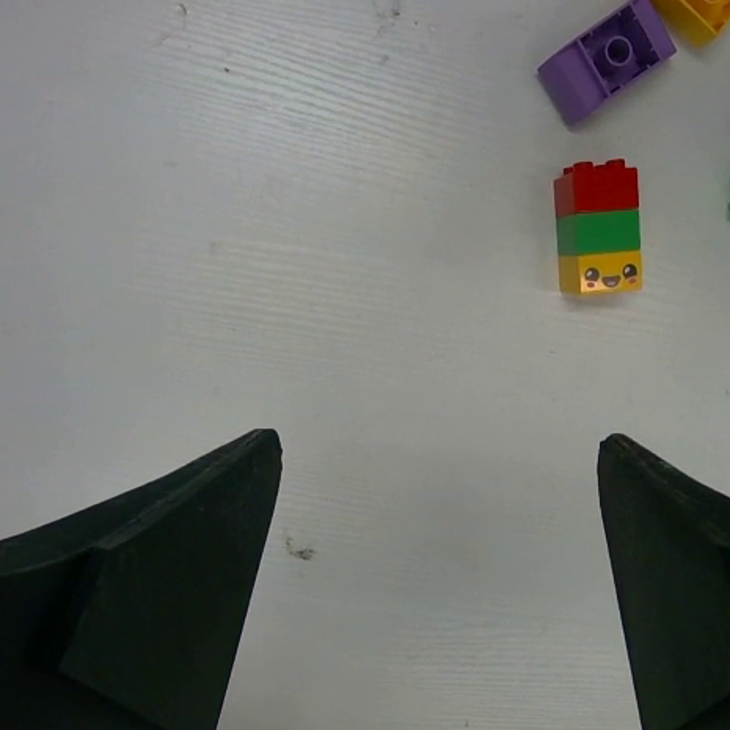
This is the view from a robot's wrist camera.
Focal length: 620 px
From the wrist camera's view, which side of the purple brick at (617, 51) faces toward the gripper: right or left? left
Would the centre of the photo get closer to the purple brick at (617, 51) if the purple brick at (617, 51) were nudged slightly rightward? no
